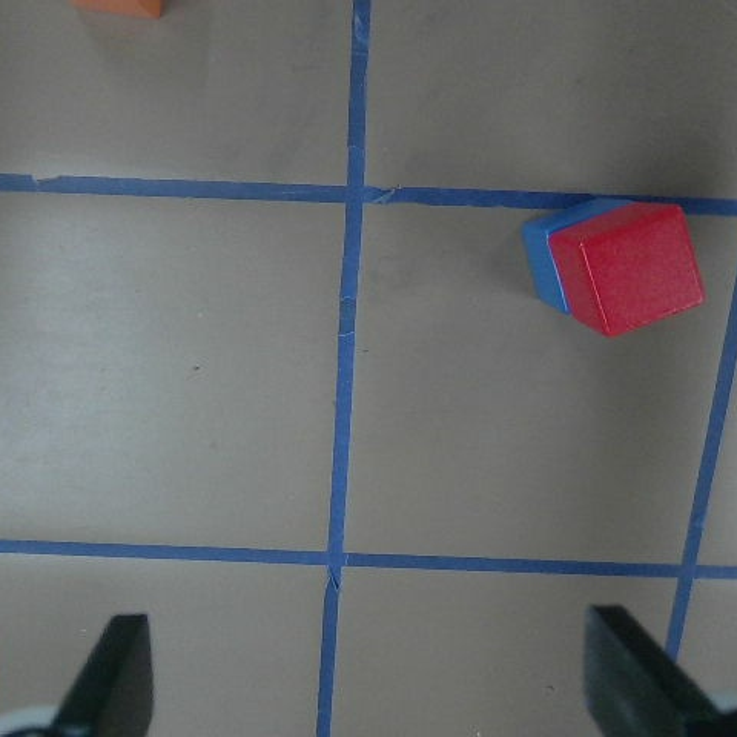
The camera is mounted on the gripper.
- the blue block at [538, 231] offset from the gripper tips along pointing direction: 240 millimetres
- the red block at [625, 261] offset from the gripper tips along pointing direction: 183 millimetres
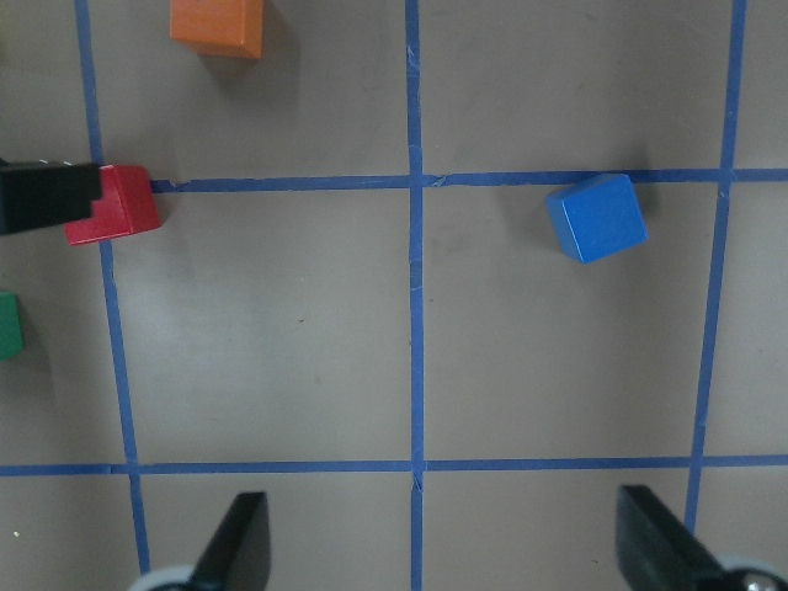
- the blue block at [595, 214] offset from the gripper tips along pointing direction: 241 millimetres
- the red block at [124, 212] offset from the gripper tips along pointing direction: 242 millimetres
